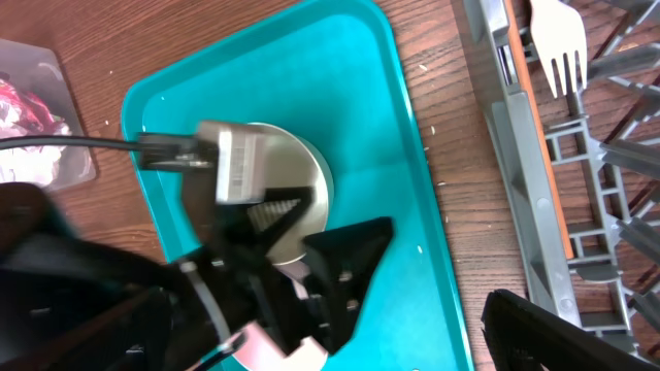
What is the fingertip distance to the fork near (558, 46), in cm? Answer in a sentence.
That's about 20.1 centimetres.
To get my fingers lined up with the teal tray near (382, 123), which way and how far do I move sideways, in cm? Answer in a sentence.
It comes to 4.4 centimetres to the right.
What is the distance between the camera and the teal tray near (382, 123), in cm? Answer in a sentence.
The camera is 27.6 centimetres from the teal tray near (382, 123).
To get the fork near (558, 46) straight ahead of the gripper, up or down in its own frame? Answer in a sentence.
To aim directly at the fork near (558, 46), the end effector must shift, in its own frame, up.
